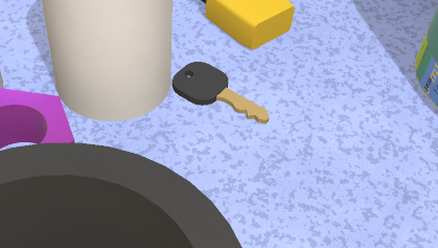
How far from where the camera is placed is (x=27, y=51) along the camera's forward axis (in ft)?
0.869

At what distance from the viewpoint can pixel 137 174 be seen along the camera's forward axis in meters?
0.163

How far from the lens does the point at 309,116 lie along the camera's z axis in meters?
0.250

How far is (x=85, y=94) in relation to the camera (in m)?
0.231

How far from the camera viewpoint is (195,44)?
0.277 meters

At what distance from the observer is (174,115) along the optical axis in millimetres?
245

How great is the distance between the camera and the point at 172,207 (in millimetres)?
157

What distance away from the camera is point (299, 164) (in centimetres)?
23.2
